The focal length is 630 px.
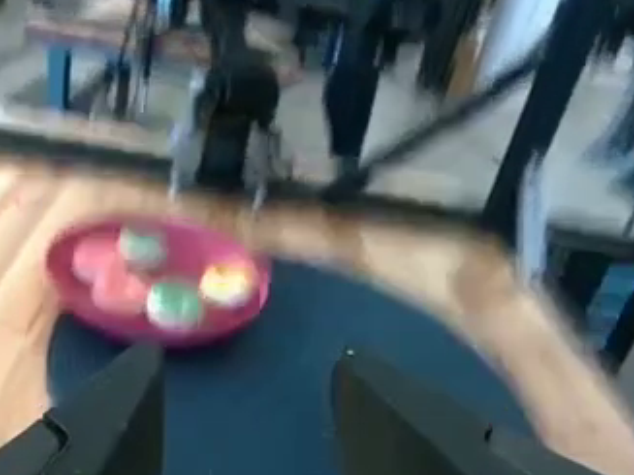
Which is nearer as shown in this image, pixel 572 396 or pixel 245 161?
pixel 572 396

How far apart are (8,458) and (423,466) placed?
0.047 metres

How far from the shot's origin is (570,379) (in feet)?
2.027

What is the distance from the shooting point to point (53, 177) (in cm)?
76.3

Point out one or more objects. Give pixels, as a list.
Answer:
- pink-red plate (158, 280)

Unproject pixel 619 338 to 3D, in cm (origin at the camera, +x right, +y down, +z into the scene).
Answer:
(41.5, 14.3, 95.7)

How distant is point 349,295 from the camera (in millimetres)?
658

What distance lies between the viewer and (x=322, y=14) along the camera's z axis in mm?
582

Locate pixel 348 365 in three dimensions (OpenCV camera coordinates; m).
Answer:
(0.004, 0.020, 0.100)

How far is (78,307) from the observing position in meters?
0.484

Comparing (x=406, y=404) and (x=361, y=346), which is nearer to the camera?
(x=406, y=404)

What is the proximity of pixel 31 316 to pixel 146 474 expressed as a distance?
1.534 feet

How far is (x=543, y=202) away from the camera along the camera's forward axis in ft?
2.715

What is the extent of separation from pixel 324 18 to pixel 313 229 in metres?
0.285

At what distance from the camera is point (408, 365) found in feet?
1.863

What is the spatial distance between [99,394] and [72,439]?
0.013 m

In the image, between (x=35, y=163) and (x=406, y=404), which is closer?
(x=406, y=404)

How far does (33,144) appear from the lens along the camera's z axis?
2.636 feet
